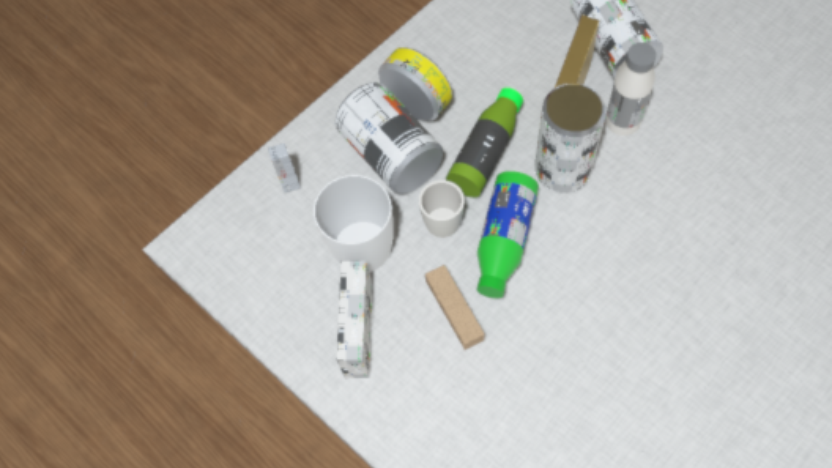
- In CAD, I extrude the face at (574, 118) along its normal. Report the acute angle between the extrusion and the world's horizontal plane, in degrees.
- 90°
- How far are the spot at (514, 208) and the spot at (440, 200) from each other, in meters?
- 0.09 m
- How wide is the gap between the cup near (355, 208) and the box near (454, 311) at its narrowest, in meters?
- 0.05 m
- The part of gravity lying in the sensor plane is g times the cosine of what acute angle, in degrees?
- 63°
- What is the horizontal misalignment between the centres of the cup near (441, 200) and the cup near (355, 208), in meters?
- 0.09 m
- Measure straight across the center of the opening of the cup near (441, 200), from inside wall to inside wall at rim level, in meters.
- 0.04 m
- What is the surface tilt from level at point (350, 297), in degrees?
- 0°
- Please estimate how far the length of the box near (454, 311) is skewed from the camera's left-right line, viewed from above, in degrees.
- 63°
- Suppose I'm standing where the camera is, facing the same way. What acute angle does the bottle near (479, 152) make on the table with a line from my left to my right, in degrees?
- 63°
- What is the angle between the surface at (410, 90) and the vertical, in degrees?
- 1°
